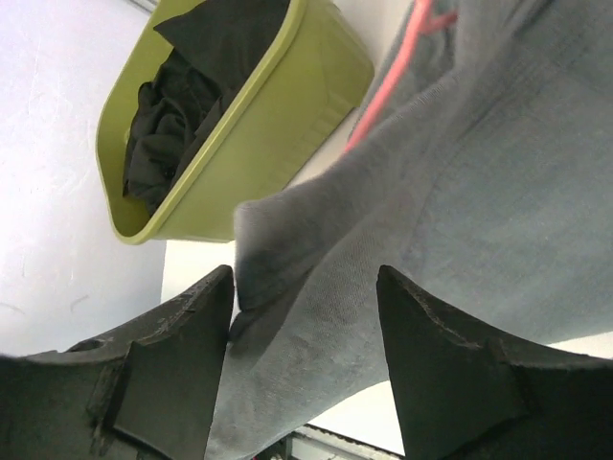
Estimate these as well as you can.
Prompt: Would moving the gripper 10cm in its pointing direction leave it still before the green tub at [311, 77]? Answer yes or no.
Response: yes

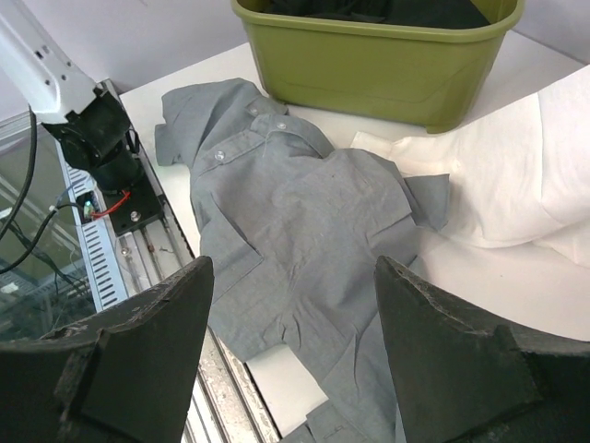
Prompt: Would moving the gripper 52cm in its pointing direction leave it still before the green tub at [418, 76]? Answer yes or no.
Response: no

